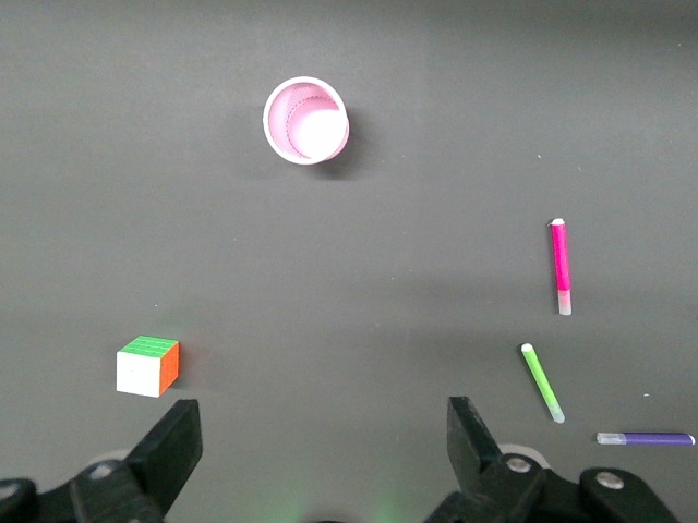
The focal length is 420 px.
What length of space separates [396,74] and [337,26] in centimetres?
9.3

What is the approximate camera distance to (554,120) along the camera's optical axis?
0.526 m

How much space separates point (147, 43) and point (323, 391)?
20.83 inches

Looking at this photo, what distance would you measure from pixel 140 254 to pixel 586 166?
2.015ft

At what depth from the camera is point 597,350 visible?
0.590m

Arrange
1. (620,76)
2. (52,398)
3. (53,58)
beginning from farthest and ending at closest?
(52,398) → (53,58) → (620,76)

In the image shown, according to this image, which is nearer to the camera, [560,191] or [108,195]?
[560,191]

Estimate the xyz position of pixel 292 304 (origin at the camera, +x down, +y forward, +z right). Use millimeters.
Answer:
(55, 602, -85)

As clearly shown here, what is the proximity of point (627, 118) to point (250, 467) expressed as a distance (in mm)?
729

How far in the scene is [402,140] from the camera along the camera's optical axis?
54.3cm

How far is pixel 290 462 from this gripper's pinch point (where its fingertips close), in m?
0.562

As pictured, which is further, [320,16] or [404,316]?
[404,316]

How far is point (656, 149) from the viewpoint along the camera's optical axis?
20.75 inches

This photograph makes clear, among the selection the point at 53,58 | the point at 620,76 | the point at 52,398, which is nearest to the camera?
the point at 620,76

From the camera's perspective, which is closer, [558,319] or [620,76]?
[620,76]

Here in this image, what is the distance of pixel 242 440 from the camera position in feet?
2.158

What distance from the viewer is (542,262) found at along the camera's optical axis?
56.7 centimetres

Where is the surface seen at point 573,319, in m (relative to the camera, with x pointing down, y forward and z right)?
(0.074, 0.582, 0.306)

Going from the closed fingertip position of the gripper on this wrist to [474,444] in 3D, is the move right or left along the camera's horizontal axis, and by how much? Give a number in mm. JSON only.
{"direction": "right", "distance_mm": 44}

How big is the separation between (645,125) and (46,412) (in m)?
0.956

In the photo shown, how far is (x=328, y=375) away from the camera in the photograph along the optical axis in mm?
623

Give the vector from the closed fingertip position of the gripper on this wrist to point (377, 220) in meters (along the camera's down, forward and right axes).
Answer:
(-0.123, 0.404, 0.045)

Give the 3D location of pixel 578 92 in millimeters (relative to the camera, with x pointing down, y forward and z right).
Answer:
(-215, 517, 279)

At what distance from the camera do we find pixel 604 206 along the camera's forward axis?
0.546 m

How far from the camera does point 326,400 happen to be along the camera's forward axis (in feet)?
2.077

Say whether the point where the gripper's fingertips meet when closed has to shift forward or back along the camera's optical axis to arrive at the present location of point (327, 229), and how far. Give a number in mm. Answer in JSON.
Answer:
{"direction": "forward", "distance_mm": 410}

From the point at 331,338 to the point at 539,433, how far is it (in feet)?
1.118
